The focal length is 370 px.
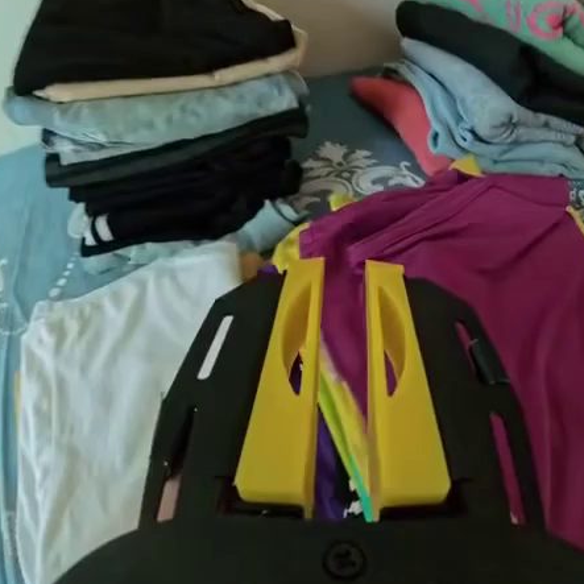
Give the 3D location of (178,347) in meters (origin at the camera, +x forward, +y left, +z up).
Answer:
(0.408, 0.128, -0.061)

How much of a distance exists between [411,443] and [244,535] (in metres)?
0.04

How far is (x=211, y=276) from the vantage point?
45.3 centimetres

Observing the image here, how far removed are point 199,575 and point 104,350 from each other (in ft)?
1.37

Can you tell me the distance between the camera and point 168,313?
43.1 centimetres

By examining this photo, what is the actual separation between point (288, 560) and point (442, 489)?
1.20 inches

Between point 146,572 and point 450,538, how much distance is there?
46 millimetres

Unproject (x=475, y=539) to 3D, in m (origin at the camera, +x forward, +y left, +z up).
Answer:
(0.045, -0.027, -0.039)

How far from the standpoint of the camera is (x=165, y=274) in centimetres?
45.9

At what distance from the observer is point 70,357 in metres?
0.40

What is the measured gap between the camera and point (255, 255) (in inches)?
20.69

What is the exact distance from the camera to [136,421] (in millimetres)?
365

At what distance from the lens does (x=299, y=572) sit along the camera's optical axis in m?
0.04

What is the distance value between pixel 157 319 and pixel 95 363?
0.09 metres

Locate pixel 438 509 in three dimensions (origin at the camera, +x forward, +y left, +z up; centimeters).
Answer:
(5.8, -2.6, -4.1)

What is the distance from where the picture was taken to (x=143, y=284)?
0.45m

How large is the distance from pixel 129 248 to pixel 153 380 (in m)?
0.23

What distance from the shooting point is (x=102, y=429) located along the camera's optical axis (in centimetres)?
35.9
